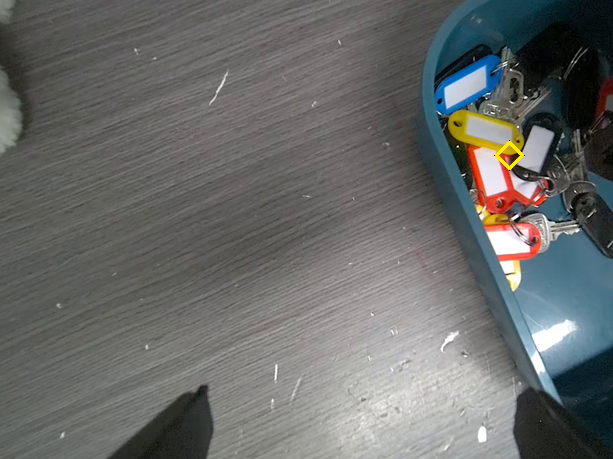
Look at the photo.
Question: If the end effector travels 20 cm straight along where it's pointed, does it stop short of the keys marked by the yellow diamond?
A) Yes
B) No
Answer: B) No

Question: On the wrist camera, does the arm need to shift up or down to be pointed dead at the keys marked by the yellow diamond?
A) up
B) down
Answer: A) up

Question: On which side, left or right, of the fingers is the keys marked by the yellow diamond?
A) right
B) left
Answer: A) right

